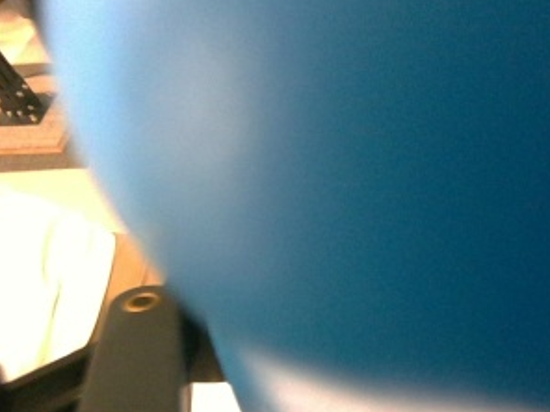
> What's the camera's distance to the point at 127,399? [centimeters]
approx. 5.9 centimeters
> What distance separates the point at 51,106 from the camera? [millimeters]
approx. 1517 millimeters
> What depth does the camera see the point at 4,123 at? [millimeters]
approx. 1479 millimeters
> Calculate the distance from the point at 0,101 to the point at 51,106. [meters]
approx. 0.142 meters
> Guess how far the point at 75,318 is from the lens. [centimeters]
approx. 39.0 centimeters
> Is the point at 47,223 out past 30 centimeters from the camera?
yes
